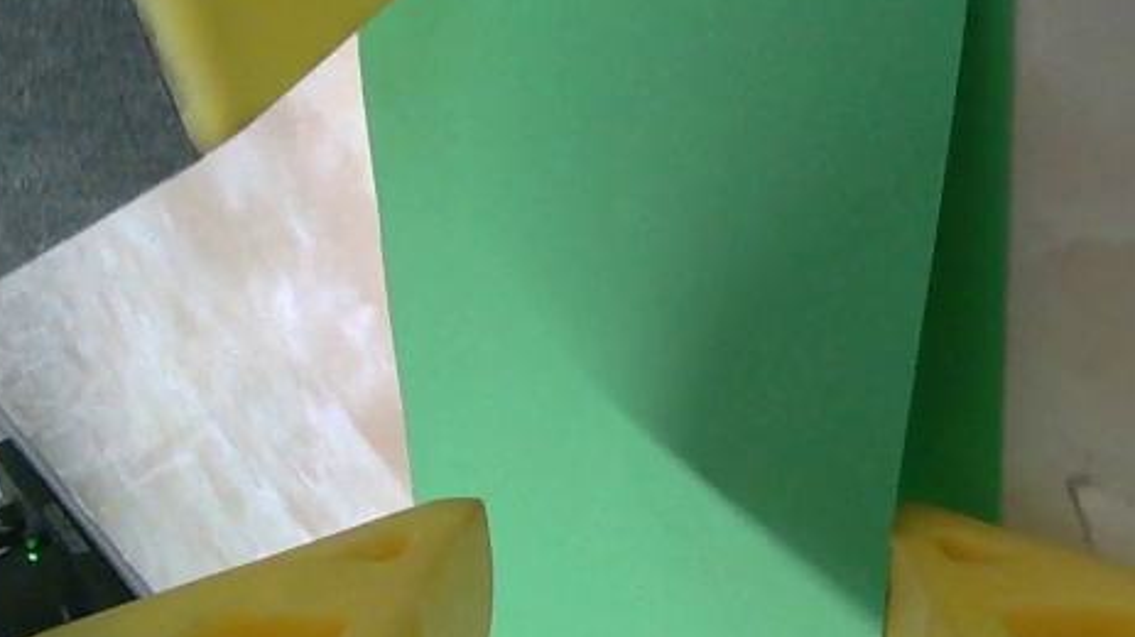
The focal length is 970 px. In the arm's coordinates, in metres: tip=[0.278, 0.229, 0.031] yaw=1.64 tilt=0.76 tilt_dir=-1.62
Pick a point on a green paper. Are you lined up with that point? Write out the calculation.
Green paper: at (660, 82)
Going straight down, the gripper lands at: (792, 459)
Gap right in the image ≈ -0.019 m
Gap up in the image ≈ 0.039 m
Image right, in the arm's axes = (cos(yaw), sin(yaw)) = (cos(1.64), sin(1.64)) = (-0.069, 0.998)
Image up, in the arm's axes = (-sin(yaw), cos(yaw)) = (-0.998, -0.069)
Move = gap right × image right + gap up × image up = -0.019 × (-0.069, 0.998) + 0.039 × (-0.998, -0.069) = (-0.038, -0.022) m
New position = tip + move = (0.278, 0.229) + (-0.038, -0.022) = (0.240, 0.207) m
Distance to move = √((-0.038)² + (-0.022)²) = 0.044 m
Lined up (within 0.02 m)? 0.044 ≥ 0.02, so no
